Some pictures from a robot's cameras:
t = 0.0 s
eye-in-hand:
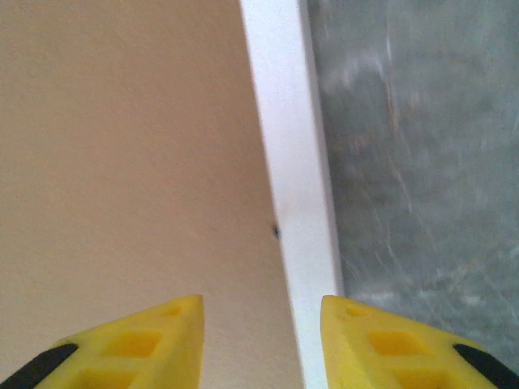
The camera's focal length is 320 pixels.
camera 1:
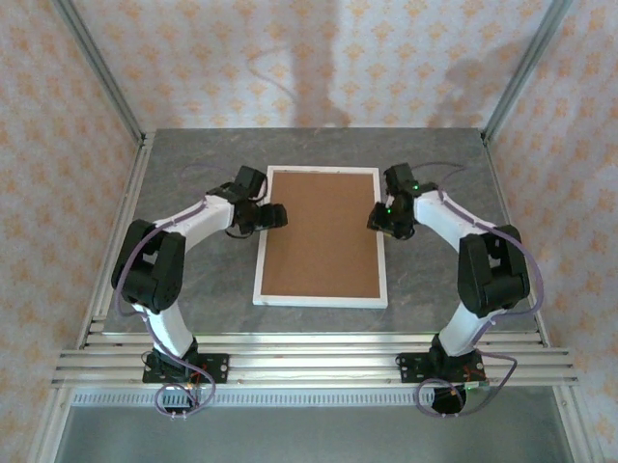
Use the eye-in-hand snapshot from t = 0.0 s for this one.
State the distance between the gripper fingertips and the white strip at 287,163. 2.3in
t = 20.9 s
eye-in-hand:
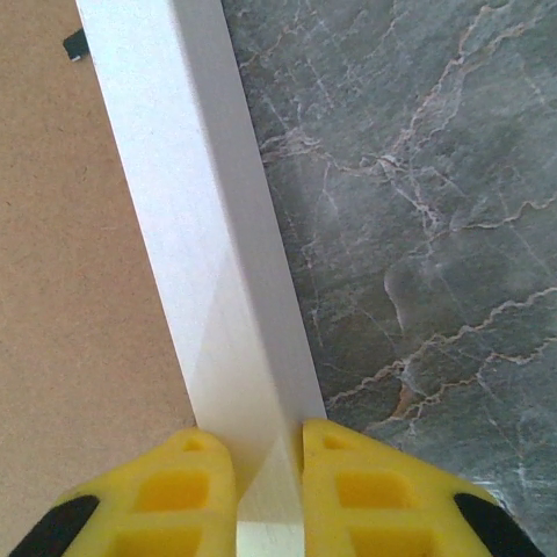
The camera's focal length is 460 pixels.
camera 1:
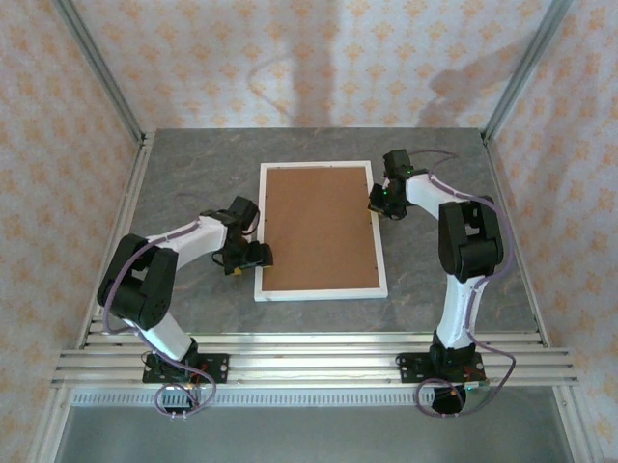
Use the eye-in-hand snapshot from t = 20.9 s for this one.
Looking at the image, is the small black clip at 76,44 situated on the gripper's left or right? left
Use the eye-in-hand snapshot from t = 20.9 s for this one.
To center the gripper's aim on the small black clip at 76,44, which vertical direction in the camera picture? up
